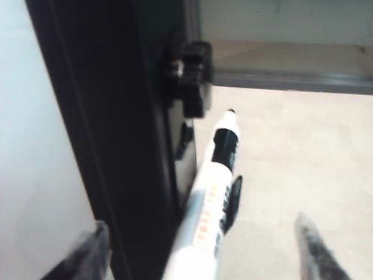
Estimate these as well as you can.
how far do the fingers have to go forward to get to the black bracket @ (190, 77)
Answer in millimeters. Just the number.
18

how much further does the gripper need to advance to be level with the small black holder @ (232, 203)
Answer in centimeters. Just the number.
2.1

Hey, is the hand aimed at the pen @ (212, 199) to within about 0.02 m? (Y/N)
Y

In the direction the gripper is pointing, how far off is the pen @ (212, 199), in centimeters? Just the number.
1.9

